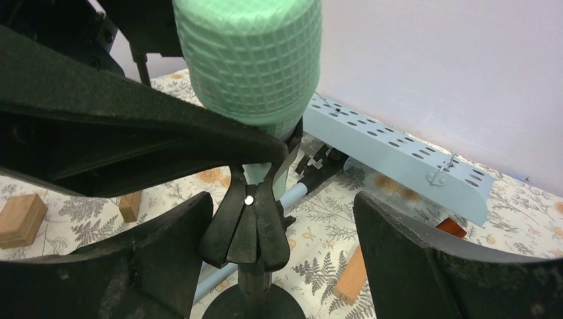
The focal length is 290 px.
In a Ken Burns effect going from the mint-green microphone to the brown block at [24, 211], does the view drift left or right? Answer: left
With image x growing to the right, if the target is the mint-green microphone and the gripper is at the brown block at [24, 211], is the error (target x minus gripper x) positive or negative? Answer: positive
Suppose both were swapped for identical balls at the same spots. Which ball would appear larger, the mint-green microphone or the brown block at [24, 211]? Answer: the mint-green microphone
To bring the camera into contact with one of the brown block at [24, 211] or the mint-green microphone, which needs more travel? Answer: the brown block
